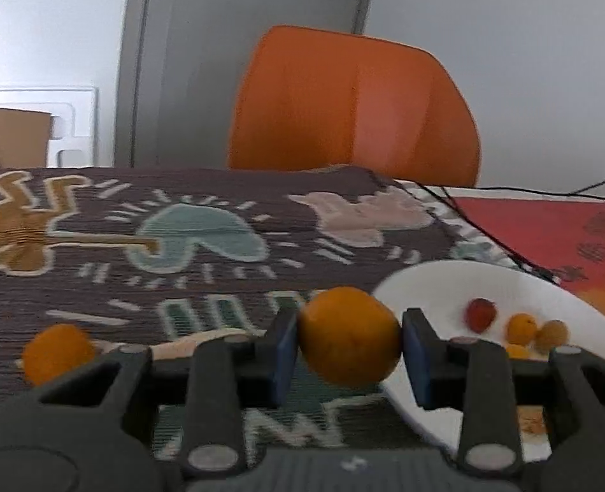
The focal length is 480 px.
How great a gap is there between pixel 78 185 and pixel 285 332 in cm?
38.0

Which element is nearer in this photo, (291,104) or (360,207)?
(360,207)

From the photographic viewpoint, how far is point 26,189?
0.398m

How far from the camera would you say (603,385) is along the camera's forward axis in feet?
0.258

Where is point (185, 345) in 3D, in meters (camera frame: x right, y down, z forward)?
(-0.067, 0.057, 0.259)

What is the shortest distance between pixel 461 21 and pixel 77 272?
4.028 feet

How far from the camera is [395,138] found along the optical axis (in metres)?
0.835

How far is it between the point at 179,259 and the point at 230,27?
139.5 centimetres

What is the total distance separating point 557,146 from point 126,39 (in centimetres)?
134.5

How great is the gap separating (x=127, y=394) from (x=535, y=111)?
3.627 ft

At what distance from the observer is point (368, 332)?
12.9 cm

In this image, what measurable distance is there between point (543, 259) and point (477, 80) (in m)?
0.825

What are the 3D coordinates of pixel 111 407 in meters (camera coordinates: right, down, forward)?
(-0.034, 0.028, 0.075)

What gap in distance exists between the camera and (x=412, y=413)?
211 mm

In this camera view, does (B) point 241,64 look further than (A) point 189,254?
Yes

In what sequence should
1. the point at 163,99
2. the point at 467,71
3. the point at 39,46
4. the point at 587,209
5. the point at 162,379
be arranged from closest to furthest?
the point at 162,379, the point at 587,209, the point at 467,71, the point at 39,46, the point at 163,99

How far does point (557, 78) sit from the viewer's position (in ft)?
2.926

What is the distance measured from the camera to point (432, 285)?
32.9 cm

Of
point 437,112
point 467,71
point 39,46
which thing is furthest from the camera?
point 39,46

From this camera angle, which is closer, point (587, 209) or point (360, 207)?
point (360, 207)

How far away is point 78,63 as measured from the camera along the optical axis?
139.1 centimetres

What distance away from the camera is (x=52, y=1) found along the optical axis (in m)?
1.247

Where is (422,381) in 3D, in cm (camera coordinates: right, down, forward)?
(2.7, 3.1, 10.4)
